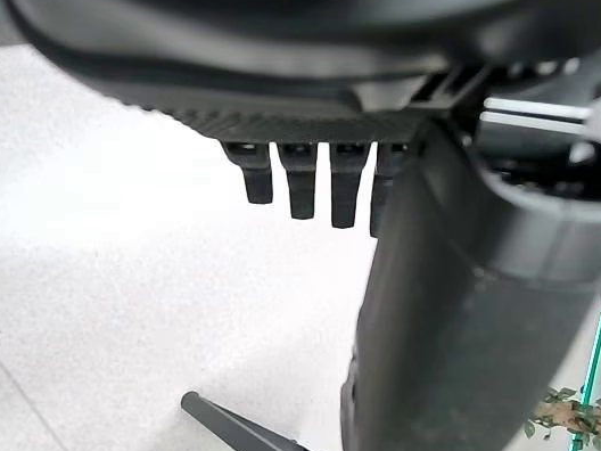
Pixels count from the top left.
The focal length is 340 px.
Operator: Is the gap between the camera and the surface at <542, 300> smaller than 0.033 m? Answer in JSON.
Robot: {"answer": false}
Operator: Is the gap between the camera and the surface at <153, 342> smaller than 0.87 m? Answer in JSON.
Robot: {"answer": true}
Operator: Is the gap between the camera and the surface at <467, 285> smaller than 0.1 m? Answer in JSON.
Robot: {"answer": true}
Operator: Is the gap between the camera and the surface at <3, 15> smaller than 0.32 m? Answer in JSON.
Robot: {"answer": false}
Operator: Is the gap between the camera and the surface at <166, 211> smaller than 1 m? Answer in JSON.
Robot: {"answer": true}
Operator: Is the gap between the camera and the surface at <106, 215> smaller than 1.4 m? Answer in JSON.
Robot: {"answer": true}
